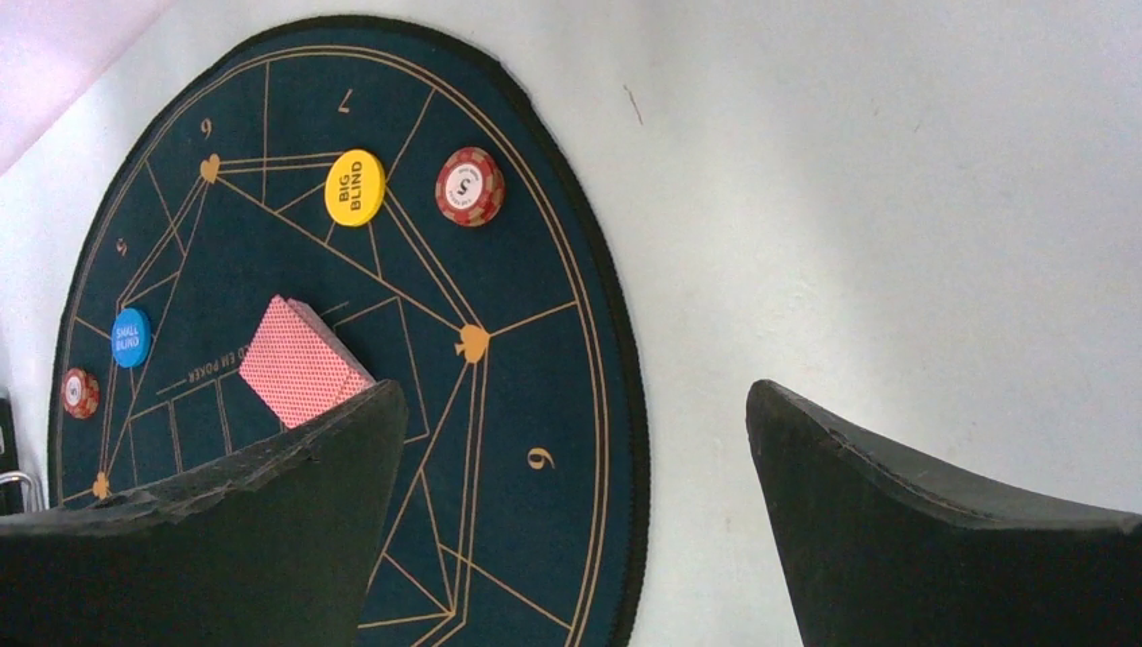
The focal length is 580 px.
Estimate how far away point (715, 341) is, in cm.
27.9
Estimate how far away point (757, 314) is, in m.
0.271
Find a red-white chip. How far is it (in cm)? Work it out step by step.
Pixel: (81, 387)
Opposite edges: (77, 416), (83, 371)
Size in pixels = √((83 − 77)² + (416 − 371)²) = 45 px
Physical size ≈ 4.1 cm
Distance from the camera = focal length × physical size / size in pixels = 580 × 4.1 / 45 = 52.8 cm
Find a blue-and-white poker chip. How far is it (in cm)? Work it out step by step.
Pixel: (132, 326)
Opposite edges: (130, 309), (130, 367)
Size in pixels = 367 − 309 = 58 px
Physical size ≈ 4.9 cm
Distance from the camera = focal length × physical size / size in pixels = 580 × 4.9 / 58 = 49.0 cm
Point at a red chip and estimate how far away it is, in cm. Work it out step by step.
Pixel: (469, 182)
Opposite edges: (455, 221), (488, 153)
Size in pixels = √((488 − 455)² + (221 − 153)²) = 76 px
Physical size ≈ 4.2 cm
Distance from the camera = focal length × physical size / size in pixels = 580 × 4.2 / 76 = 32.1 cm
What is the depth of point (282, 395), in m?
0.382
